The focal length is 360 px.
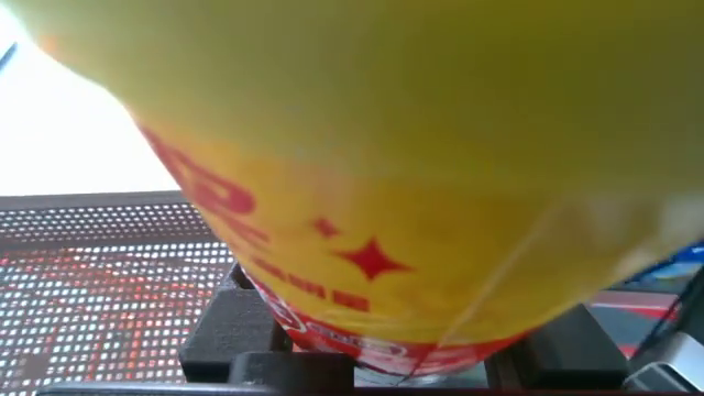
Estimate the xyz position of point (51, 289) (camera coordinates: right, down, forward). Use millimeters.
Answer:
(-368, 108, 434)

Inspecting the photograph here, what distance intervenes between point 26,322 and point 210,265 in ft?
0.70

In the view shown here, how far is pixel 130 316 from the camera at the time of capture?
431 mm

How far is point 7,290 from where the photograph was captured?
1.407 ft

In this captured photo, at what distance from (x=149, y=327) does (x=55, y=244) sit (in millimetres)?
166

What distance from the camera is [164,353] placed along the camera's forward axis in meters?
0.41

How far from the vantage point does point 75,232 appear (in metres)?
0.44

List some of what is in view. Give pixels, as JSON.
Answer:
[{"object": "can", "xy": [384, 165]}]

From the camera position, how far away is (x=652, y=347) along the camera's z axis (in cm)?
43.2

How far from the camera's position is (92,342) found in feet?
1.36

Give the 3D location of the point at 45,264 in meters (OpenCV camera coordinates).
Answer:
(-0.385, 0.079, 0.446)

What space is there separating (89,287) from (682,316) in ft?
2.42

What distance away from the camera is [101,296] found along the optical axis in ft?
1.44

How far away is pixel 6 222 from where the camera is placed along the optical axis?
1.377ft

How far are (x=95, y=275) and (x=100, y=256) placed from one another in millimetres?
24
